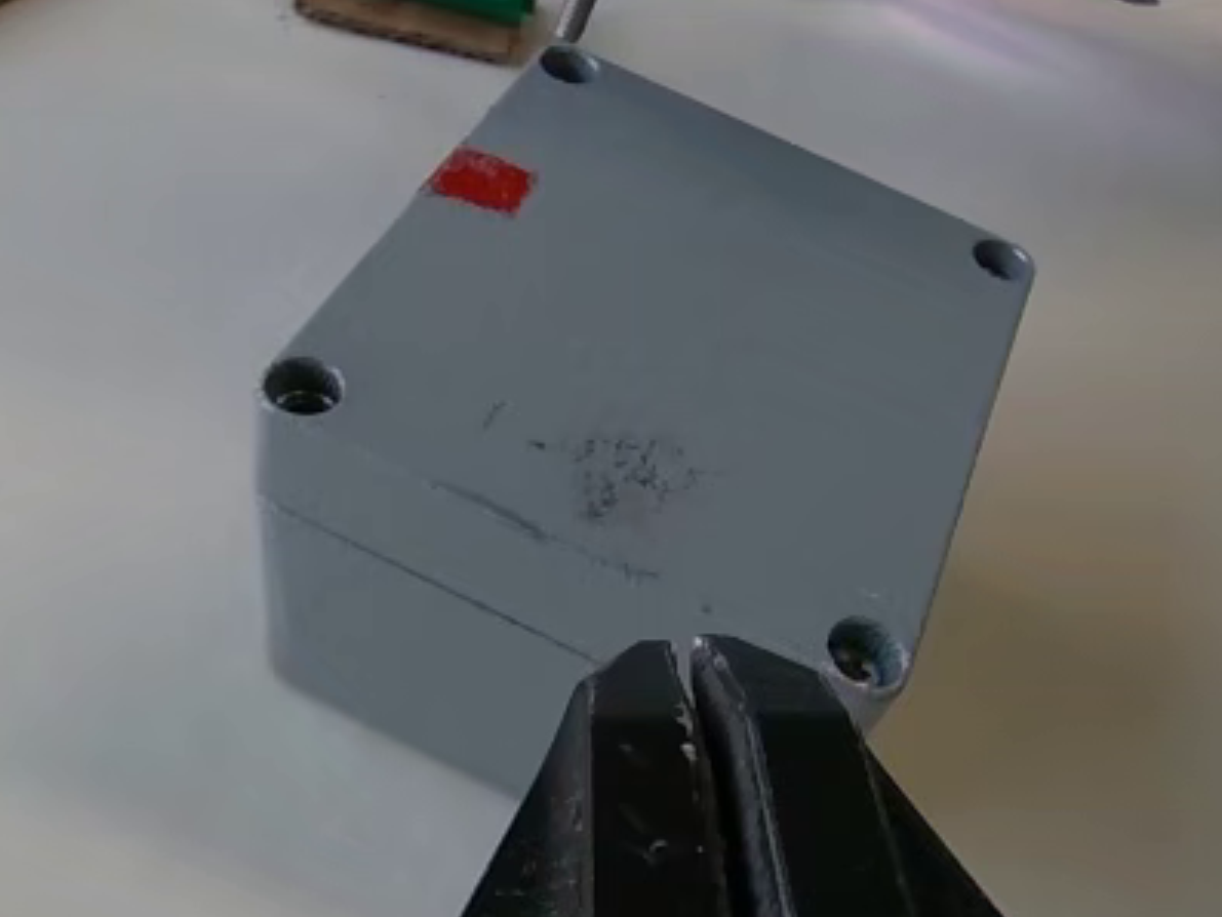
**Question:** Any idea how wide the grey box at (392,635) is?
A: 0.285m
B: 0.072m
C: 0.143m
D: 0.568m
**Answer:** B: 0.072m

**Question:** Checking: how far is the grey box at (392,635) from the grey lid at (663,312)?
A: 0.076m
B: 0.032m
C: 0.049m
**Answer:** C: 0.049m

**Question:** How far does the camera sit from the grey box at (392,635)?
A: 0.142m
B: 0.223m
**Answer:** A: 0.142m

